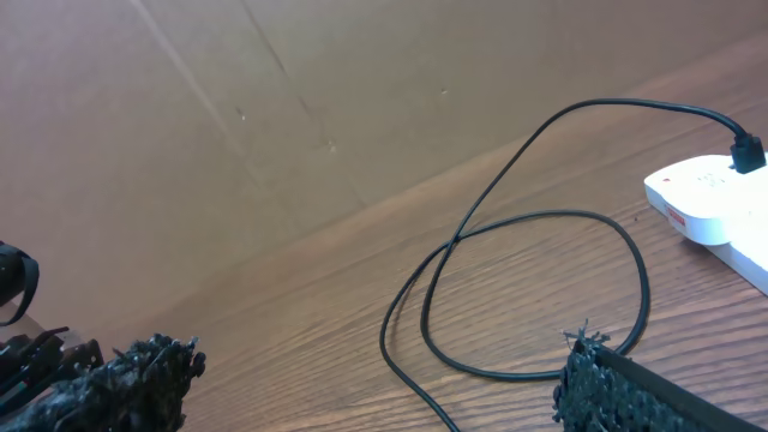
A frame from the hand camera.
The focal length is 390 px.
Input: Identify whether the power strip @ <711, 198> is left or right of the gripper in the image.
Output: right
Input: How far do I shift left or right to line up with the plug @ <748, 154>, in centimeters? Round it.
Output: right 22 centimeters
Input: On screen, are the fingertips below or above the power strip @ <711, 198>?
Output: below
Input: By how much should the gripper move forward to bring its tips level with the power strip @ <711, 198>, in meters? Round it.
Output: approx. 0.16 meters
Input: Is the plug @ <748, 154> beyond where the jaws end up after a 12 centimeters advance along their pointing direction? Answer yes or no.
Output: yes
